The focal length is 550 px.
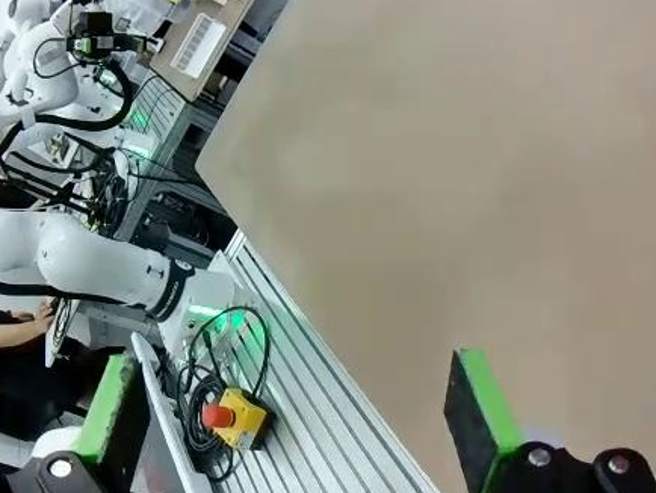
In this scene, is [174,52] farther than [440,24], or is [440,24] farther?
[174,52]

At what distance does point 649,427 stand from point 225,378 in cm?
81.5

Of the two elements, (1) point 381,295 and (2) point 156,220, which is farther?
(2) point 156,220

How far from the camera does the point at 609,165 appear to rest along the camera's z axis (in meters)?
0.416

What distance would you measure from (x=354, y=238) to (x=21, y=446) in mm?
3008

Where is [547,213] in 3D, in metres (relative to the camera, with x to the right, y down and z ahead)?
(0.192, -0.026, 0.450)

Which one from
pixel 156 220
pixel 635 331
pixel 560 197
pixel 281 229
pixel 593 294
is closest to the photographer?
pixel 635 331

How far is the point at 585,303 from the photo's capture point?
0.395 m

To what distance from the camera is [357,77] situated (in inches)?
30.20

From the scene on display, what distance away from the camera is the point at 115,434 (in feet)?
0.357

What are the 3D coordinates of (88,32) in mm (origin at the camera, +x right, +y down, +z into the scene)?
(-452, -407, 914)

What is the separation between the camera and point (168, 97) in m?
2.031

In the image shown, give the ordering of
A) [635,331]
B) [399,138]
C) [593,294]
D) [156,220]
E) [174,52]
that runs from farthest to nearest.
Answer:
[156,220] > [174,52] > [399,138] > [593,294] > [635,331]

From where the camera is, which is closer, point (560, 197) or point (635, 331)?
point (635, 331)

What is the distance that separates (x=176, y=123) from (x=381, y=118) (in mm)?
1300

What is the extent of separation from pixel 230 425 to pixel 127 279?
1.028 feet

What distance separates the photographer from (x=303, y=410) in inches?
32.30

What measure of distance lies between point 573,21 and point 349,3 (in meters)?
0.475

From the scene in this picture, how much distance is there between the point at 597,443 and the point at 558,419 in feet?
0.130

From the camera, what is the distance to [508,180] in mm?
497

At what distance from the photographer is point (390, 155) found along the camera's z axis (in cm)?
64.5

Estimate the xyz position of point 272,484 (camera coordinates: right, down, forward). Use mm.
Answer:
(-80, 376, 804)

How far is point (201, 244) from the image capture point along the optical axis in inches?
101.03
